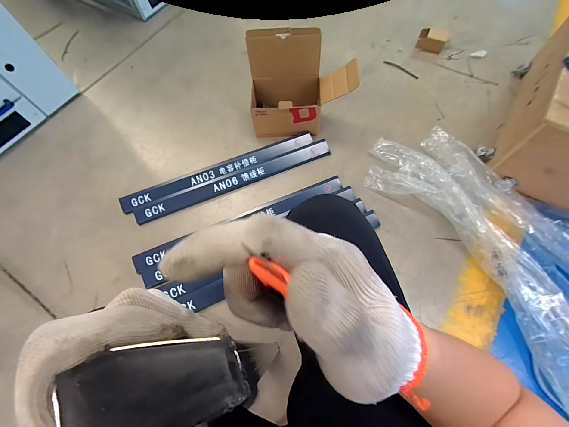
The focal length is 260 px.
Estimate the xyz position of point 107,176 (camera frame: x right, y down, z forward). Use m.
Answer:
(-0.744, -0.156, 1.107)

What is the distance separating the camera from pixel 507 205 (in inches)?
40.31

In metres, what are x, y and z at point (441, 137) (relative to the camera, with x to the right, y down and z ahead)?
(0.662, -0.320, 1.109)

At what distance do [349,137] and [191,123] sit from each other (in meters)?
0.734

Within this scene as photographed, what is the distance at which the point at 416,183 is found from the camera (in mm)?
1024

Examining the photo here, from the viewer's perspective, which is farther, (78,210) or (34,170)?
(34,170)

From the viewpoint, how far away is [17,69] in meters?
1.134

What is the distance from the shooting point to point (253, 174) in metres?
1.070

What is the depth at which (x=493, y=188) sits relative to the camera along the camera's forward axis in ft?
3.456

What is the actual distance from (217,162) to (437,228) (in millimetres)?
922

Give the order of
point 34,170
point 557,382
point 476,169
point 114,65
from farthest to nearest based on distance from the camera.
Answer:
point 114,65, point 34,170, point 476,169, point 557,382

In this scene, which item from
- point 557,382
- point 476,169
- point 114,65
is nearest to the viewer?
point 557,382

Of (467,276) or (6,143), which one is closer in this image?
(467,276)

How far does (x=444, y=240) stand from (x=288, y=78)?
0.882 m

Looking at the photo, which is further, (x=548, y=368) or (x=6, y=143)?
(x=6, y=143)

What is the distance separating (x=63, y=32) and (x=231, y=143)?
1.495 meters

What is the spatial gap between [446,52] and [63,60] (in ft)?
6.996

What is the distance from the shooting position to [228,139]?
1.178m

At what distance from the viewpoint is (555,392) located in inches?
29.62

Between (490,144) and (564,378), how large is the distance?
3.014ft

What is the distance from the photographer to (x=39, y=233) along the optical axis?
100.7 centimetres

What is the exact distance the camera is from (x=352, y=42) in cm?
138.2

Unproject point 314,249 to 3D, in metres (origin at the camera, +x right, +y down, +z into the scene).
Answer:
(0.014, 0.017, 0.125)
